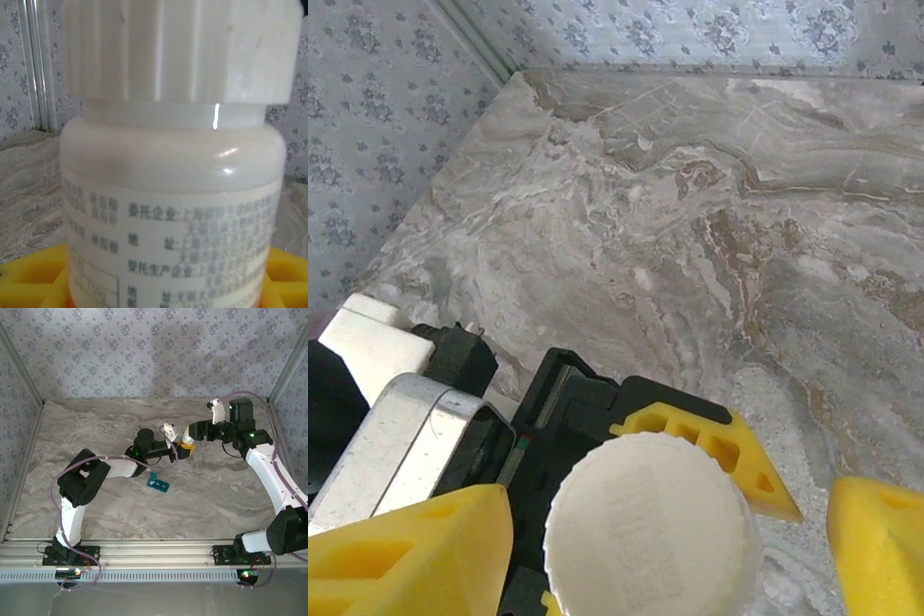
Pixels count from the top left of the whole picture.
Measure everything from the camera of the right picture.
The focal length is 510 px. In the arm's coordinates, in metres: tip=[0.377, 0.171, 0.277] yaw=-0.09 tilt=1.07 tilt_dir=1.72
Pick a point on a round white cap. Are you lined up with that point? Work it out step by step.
Round white cap: pixel (651, 525)
Spot straight below the gripper: (669, 504)
Gap right in the picture ≈ -0.001 m
Gap up in the picture ≈ -0.005 m
Picture right, in the arm's axes = (cos(yaw), sin(yaw)) = (cos(-0.09), sin(-0.09)) = (0.996, -0.090)
Picture up, in the arm's axes = (-sin(yaw), cos(yaw)) = (0.090, 0.996)
Move = gap right × picture right + gap up × picture up = -0.001 × (0.996, -0.090) + (-0.005) × (0.090, 0.996) = (-0.001, -0.005) m
Target = tip + move = (0.377, 0.171) + (-0.001, -0.005) = (0.376, 0.166) m
Length of the move = √((-0.001)² + (-0.005)²) = 0.005 m
Lined up (within 0.02 m)? 0.005 < 0.02, so yes
